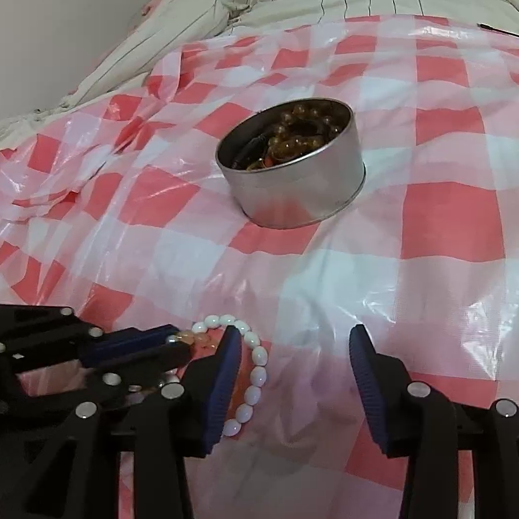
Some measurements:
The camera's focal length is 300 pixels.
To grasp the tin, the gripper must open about 87 millimetres.
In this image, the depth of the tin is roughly 160 millimetres.
